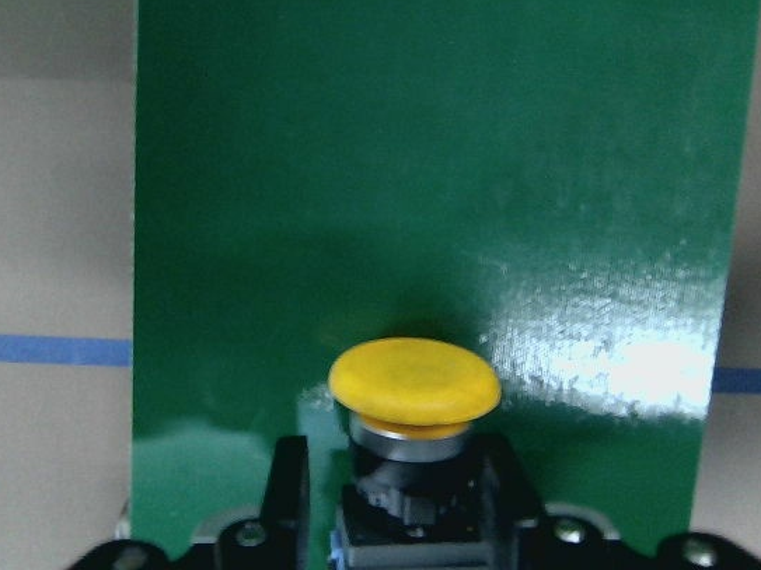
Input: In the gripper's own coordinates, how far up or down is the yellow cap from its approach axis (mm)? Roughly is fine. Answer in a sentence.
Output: The up/down move of the end effector in its own frame that lines it up with the yellow cap is 25mm up.
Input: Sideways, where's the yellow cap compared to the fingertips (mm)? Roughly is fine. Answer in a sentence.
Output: The lateral offset of the yellow cap from the gripper fingertips is 5mm to the right.
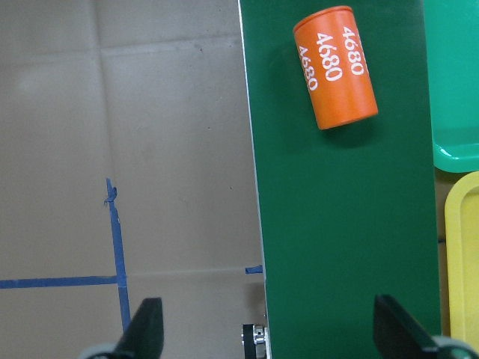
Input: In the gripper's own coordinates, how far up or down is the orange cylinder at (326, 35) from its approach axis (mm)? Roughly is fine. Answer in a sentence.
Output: The up/down move of the end effector in its own frame that lines it up with the orange cylinder is 155mm up.
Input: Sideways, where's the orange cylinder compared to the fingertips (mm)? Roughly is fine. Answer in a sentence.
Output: The lateral offset of the orange cylinder from the gripper fingertips is 50mm to the right.
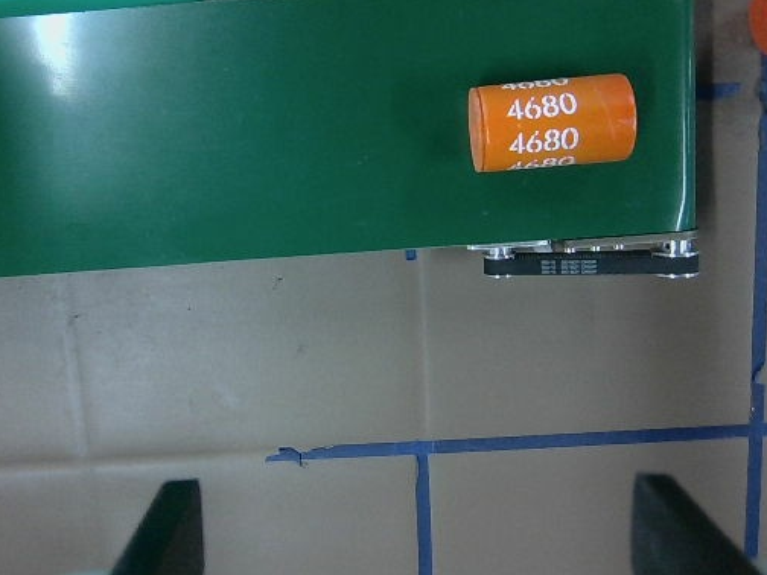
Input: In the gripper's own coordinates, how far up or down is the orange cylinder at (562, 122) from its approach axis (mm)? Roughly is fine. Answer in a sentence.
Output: The up/down move of the end effector in its own frame that lines it up with the orange cylinder at (562, 122) is 99mm up.
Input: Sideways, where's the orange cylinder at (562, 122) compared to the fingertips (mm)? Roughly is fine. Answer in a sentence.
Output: The lateral offset of the orange cylinder at (562, 122) from the gripper fingertips is 93mm to the right.
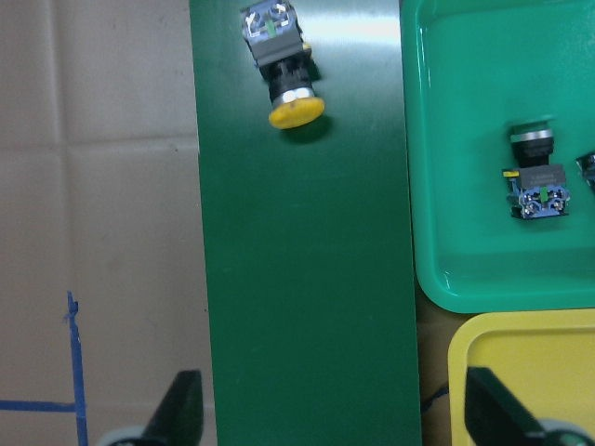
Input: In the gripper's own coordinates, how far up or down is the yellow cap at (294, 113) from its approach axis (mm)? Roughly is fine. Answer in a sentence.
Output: The up/down move of the end effector in its own frame that lines it up with the yellow cap at (294, 113) is 119mm up.
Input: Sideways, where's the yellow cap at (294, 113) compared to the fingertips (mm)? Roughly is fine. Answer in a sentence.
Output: The lateral offset of the yellow cap at (294, 113) from the gripper fingertips is 16mm to the left.
